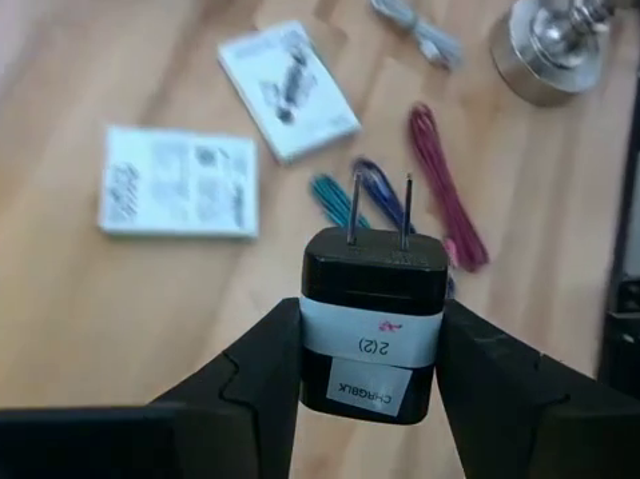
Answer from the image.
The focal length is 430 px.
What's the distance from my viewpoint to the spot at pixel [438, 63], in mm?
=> 460 mm
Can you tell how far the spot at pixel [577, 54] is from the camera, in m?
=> 0.464 m
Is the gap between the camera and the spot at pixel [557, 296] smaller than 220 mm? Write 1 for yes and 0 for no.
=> 0
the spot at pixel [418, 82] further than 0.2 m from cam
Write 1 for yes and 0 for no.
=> 1
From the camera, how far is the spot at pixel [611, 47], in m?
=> 0.545 m
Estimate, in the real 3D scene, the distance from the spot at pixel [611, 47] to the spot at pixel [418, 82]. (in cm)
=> 30.1 cm
